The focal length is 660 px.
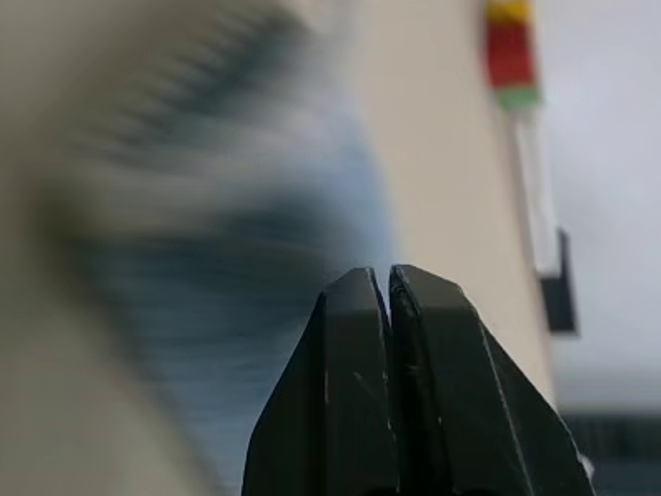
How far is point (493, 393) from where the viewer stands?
6.6 centimetres

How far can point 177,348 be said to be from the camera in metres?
0.090

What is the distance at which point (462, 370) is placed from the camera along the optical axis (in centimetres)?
6.7

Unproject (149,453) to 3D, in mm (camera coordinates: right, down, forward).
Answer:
(-24, 27, 85)

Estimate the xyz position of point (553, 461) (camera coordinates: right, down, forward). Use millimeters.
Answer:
(21, 21, 63)

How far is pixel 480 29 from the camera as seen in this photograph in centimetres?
53.9

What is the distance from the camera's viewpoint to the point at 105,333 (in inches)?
3.30

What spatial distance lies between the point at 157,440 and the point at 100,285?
22mm

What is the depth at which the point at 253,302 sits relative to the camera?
9.6 centimetres

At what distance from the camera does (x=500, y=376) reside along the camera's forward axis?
7.0cm

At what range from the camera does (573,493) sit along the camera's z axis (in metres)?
0.061

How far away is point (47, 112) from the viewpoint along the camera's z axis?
0.266ft

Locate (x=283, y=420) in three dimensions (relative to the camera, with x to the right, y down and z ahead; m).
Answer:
(-0.005, 0.017, 0.066)
